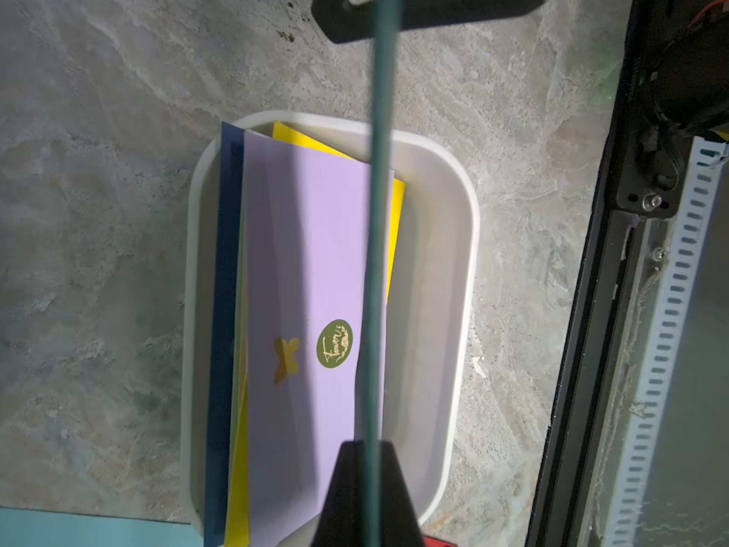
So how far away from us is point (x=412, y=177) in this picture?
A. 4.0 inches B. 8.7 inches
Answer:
B
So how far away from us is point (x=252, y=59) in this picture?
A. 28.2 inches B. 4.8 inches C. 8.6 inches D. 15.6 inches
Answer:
C
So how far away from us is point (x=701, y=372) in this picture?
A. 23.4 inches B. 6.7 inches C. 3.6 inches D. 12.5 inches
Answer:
D
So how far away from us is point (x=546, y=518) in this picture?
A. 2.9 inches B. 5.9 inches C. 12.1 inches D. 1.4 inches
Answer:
C
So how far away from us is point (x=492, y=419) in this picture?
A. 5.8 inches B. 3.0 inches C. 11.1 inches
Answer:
C
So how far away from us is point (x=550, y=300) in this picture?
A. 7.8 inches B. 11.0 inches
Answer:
B
